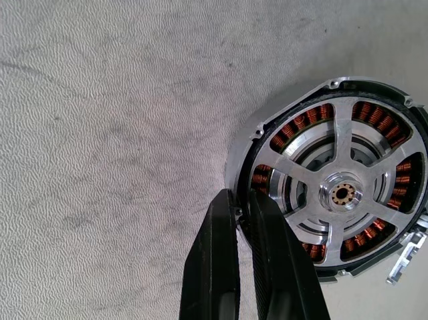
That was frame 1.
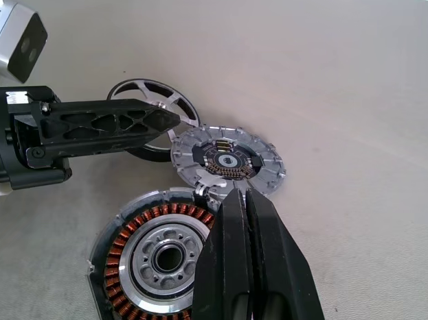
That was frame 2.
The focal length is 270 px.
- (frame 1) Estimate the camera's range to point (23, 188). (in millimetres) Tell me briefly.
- About 108mm.
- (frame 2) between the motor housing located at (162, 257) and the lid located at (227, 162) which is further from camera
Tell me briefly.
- The lid is farther.
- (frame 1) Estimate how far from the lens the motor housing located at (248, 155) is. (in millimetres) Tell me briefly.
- Maybe 95mm.
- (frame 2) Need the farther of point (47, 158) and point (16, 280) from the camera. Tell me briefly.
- The more distant is point (16, 280).
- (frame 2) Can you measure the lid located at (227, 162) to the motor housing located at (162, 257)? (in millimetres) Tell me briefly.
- Around 87mm.
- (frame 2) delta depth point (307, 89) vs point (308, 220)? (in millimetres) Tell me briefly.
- by 108mm
